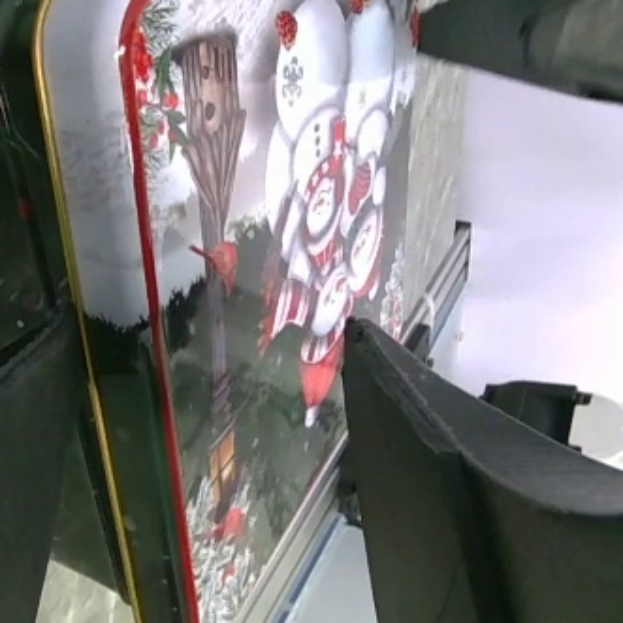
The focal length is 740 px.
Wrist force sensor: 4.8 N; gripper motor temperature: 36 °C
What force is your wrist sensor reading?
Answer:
My wrist force sensor reads 4.8 N.
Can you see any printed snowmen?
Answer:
Yes
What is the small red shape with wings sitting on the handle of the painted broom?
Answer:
A red bird
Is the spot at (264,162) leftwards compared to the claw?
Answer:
No
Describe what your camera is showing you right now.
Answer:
A shiny, rounded-corner item with a red and gold edge fills much of the view, printed with a wintry picture of snowmen, a broom, red birds and berries. Dark gripper fingers reach in from the edges. Behind it are a grey surface, a metal rail, and a pale background with a black fixture.
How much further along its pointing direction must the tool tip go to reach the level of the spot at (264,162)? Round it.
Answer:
4 centimeters
